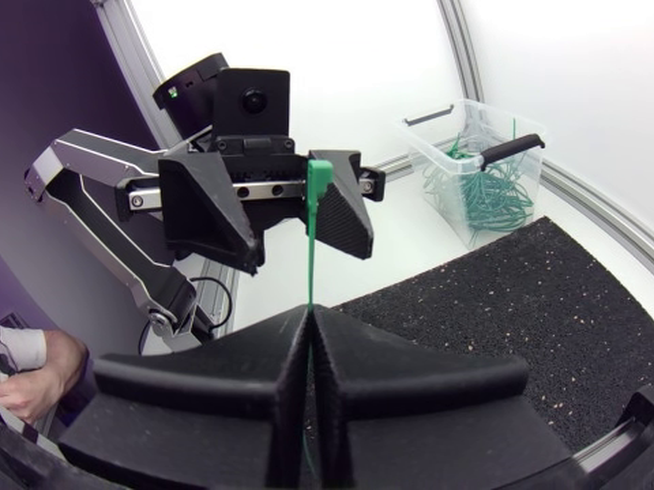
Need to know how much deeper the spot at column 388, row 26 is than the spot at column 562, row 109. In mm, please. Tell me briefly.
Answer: About 158 mm.
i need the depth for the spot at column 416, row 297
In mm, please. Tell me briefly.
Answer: Roughly 431 mm from the viewpoint.
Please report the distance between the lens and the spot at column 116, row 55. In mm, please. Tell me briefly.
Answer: Somewhere near 479 mm.
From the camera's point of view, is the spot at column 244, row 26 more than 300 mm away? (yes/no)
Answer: Yes
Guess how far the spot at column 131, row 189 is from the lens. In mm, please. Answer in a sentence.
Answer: The camera is 143 mm from the spot at column 131, row 189.
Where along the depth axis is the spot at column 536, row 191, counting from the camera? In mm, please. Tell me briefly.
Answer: Looks like 411 mm.
